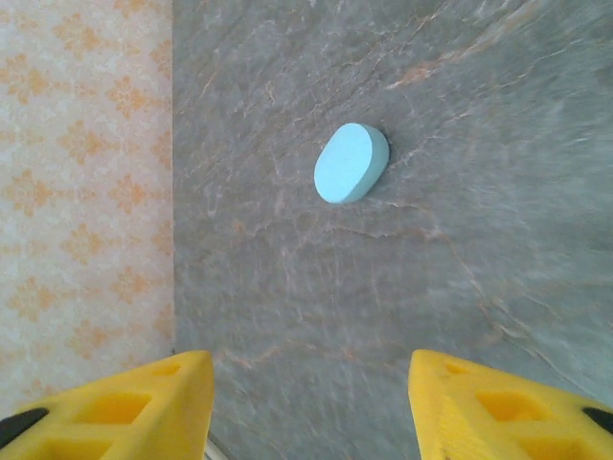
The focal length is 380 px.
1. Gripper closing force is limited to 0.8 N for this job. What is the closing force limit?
The closing force limit is 0.8 N.
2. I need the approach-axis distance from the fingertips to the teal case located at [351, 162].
6.9 in.
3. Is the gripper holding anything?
No, it's empty.
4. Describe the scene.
A small light blue object with rounded ends lies on a grey, marble-look surface with brownish veins. A pale surface with an orange floral pattern runs along the left side. Two yellow gripper fingers reach in from the bottom corners.
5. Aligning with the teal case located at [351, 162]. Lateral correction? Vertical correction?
Right 1.0 in, up 0.1 in.
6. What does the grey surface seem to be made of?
It looks like polished stone or a marble-patterned laminate.
